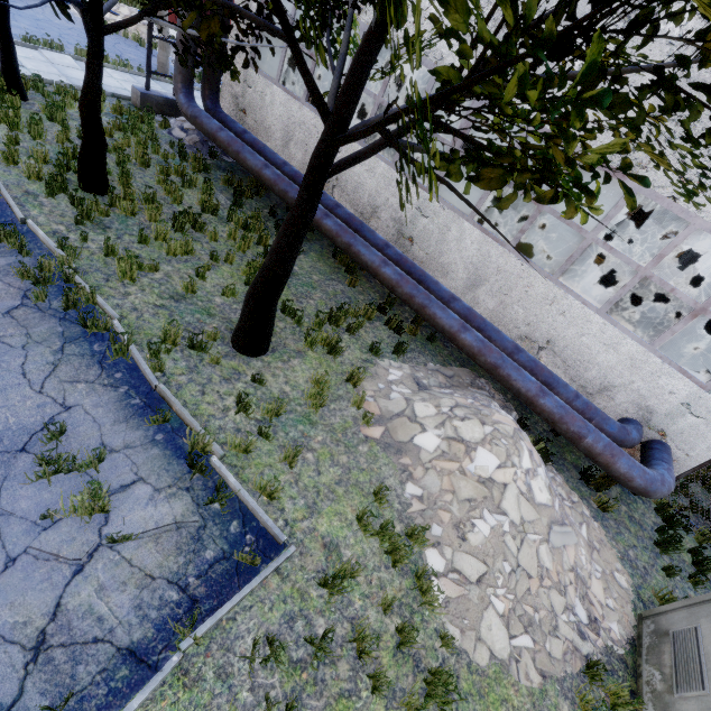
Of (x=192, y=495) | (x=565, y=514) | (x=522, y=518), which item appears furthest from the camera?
(x=565, y=514)

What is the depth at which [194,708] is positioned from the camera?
3.37 m

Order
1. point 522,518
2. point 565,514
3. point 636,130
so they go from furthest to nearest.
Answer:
point 565,514 → point 522,518 → point 636,130

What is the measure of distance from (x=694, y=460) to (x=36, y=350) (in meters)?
13.0

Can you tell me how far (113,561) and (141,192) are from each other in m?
8.01

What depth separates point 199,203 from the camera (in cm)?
976

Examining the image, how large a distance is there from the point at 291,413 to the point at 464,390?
4.41 metres

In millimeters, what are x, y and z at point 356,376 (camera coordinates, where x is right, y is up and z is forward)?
(12, -419, 7226)

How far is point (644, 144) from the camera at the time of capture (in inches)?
134

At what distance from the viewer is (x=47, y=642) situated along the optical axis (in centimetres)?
328

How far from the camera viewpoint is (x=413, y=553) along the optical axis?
5.35m

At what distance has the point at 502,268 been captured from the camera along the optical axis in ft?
30.9

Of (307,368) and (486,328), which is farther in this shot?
(486,328)

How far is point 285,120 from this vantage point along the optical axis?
11931 millimetres

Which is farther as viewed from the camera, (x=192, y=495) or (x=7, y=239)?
(x=7, y=239)

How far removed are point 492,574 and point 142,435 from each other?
215 inches

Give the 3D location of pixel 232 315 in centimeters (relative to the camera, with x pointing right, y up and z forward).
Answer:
(-250, 81, 731)

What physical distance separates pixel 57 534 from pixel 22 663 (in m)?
1.06

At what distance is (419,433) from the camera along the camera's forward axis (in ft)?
22.0

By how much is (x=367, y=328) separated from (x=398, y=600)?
580 cm

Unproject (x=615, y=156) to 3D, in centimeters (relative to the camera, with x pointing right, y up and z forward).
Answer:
(537, 412, 743)

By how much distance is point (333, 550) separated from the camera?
4906 mm

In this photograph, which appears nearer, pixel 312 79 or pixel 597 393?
pixel 312 79
